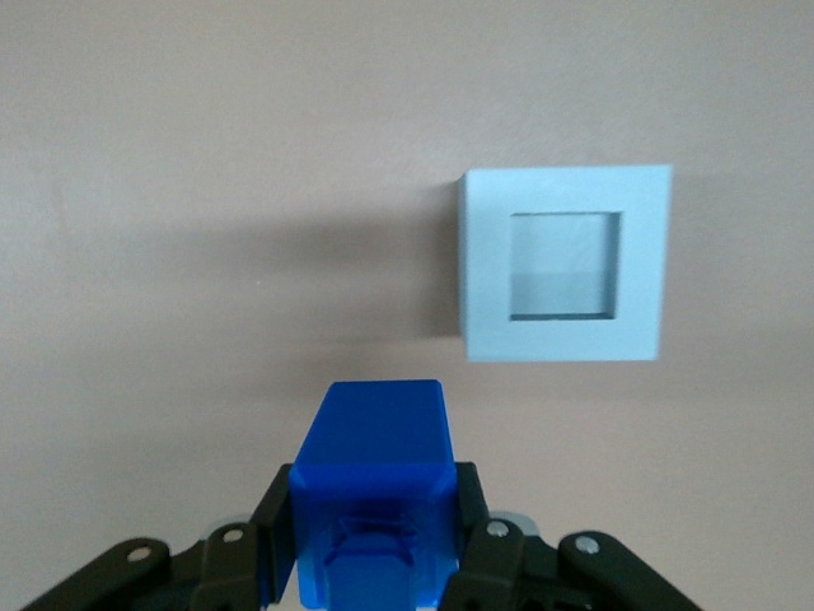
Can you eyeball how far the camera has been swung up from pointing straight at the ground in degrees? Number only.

11

